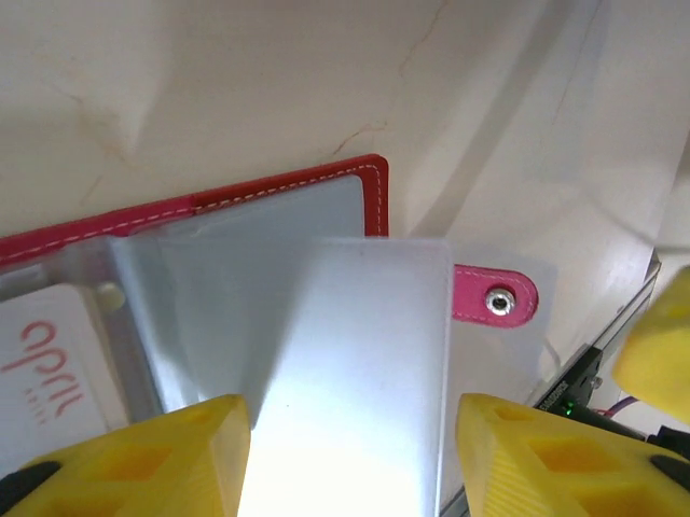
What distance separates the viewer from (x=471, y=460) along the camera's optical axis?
0.084 metres

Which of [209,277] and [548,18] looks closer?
[209,277]

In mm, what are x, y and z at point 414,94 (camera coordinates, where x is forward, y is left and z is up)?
(128, -21, 50)

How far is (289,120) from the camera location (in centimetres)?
10.1

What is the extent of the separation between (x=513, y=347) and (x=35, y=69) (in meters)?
0.254

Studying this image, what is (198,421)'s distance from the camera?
79 millimetres

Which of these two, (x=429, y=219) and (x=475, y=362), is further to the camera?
(x=475, y=362)

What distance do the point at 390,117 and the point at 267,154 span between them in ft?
0.142

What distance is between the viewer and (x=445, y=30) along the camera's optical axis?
0.129 metres

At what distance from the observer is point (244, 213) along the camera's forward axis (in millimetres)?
95

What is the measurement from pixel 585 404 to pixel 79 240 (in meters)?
0.457

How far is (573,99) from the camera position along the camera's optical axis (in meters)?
0.206

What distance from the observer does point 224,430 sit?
0.078m

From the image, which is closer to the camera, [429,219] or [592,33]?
[429,219]

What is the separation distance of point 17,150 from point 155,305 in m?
0.036

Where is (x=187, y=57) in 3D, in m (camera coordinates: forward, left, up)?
(0.082, 0.031, 0.039)

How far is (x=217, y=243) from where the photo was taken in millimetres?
87
